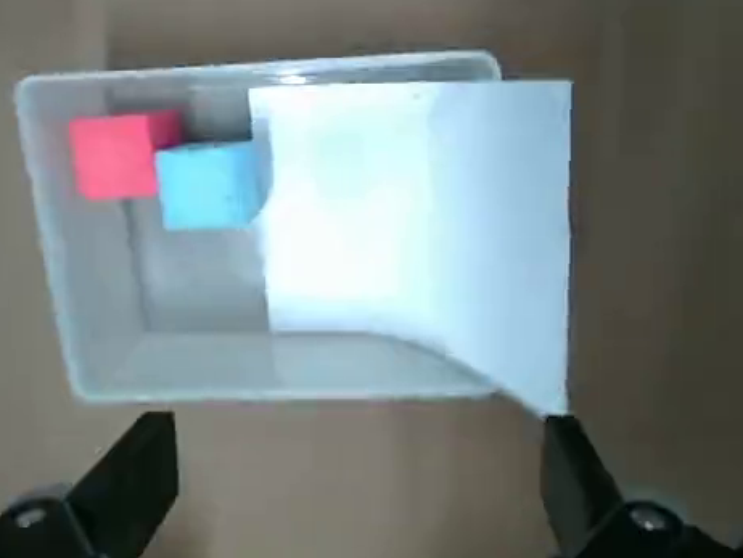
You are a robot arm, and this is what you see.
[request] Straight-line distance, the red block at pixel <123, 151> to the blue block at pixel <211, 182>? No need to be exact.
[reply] Straight line: 7 cm.
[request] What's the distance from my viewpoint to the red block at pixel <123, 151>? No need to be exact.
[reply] I'd say 45 cm.
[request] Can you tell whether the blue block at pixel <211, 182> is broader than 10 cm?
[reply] Nope
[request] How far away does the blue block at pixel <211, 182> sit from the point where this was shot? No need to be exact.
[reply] The depth is 46 cm.
